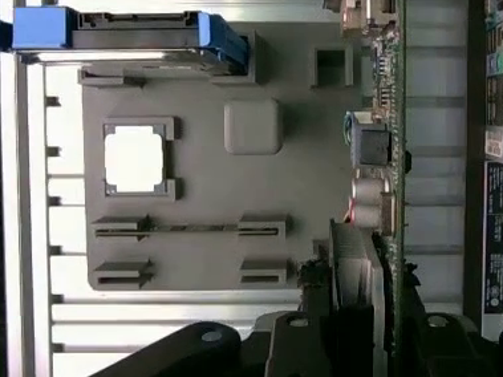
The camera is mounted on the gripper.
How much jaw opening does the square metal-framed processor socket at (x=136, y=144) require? approximately 1.9 inches
